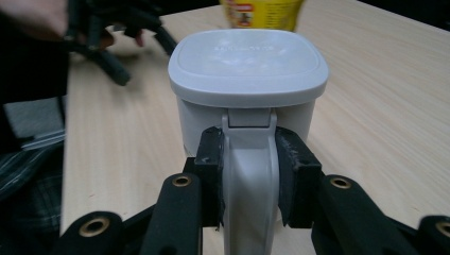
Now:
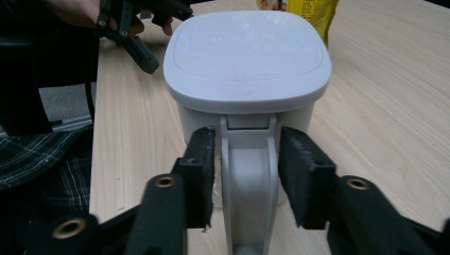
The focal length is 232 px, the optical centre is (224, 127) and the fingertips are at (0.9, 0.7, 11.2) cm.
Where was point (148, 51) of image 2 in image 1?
[119, 64]
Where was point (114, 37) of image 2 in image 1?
[83, 51]
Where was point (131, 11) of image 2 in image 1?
[99, 25]
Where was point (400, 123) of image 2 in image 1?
[361, 124]
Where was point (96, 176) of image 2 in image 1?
[68, 194]
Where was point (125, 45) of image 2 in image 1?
[96, 58]
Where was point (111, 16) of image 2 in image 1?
[79, 30]
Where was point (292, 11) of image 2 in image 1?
[258, 23]
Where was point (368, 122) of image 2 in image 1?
[333, 125]
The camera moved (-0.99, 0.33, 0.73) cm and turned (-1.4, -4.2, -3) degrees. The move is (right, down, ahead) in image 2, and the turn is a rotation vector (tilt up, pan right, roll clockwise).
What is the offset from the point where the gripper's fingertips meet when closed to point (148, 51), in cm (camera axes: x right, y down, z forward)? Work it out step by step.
Match in image 1: (119, 64)
Lens distortion: small
Without the rotation = (119, 64) rotated by (1.4, 4.2, 3) degrees = (142, 55)
Shift in x = 142 − 148 = -6 px, too small to triangulate
Depth ≈ 26.6 cm
Right of the camera ≈ -8.9 cm
Down from the camera ≈ -8.8 cm
Offset = (right, down, depth) − fingertips = (-8.9, -8.8, 26.6) − (0.9, 0.7, 11.2) = (-9.8, -9.5, 15.4) cm
Would the fingertips close on that exact spot? no
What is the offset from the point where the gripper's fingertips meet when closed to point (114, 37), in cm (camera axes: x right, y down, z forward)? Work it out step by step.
Match in image 1: (83, 51)
Lens distortion: small
Without the rotation = (83, 51) rotated by (1.4, 4.2, 3) degrees = (108, 41)
Shift in x = 108 − 114 = -6 px, too small to triangulate
Depth ≈ 26.8 cm
Right of the camera ≈ -12.9 cm
Down from the camera ≈ -10.5 cm
Offset = (right, down, depth) − fingertips = (-12.9, -10.5, 26.8) − (0.9, 0.7, 11.2) = (-13.8, -11.2, 15.6) cm
Would the fingertips close on that exact spot? no
